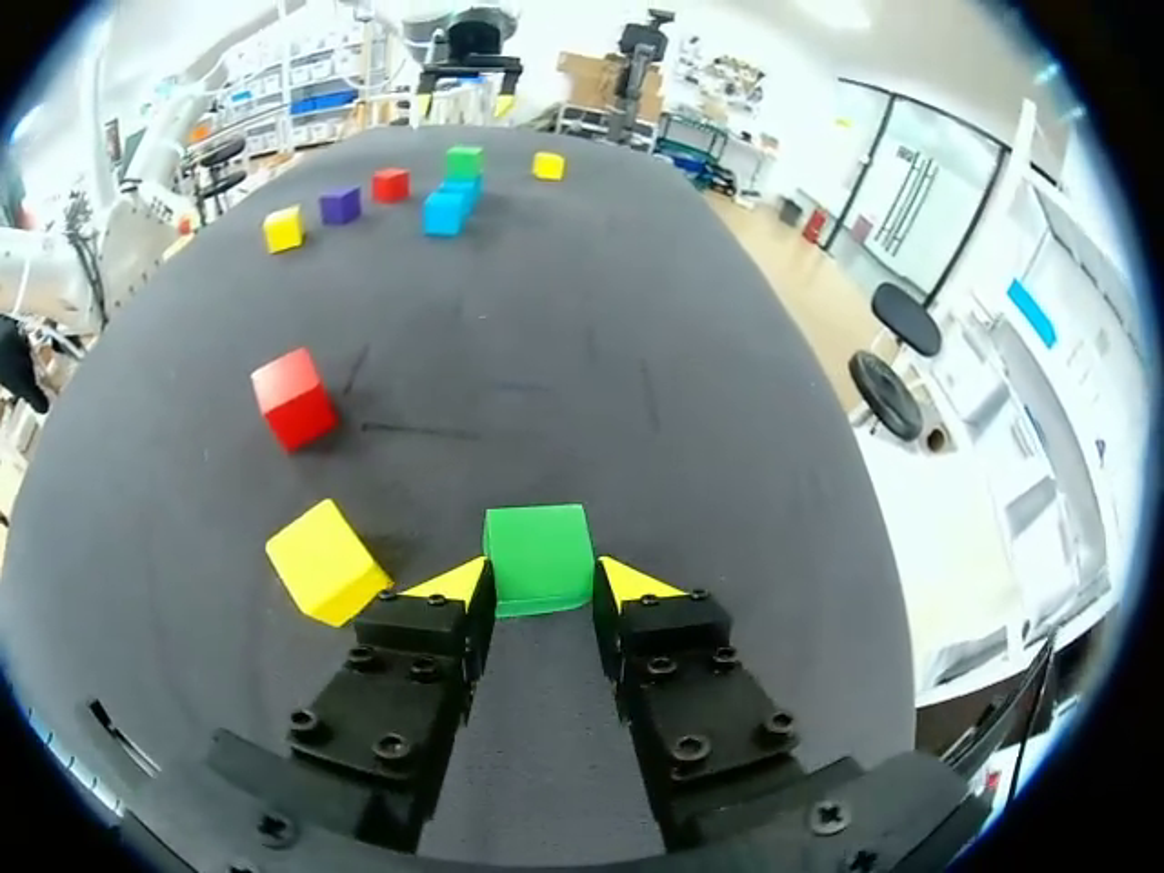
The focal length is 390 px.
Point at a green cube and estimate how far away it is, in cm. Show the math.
Pixel: (539, 550)
Opposite edges: (491, 564), (593, 554)
Size in the image = sqrt((593 - 491)^2 + (564 - 554)^2) = 102 px
Physical size ≈ 2.8 cm
Depth = focal length * physical size / size in the image = 390 * 2.8 / 102 = 10.7 cm
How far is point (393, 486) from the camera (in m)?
0.152
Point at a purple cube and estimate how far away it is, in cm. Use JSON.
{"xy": [341, 204], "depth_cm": 26.7}
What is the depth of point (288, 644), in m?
0.101
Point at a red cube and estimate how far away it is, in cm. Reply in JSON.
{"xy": [293, 399], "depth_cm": 13.3}
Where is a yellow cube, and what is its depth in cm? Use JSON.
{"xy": [330, 573], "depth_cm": 9.7}
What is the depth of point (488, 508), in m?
0.155
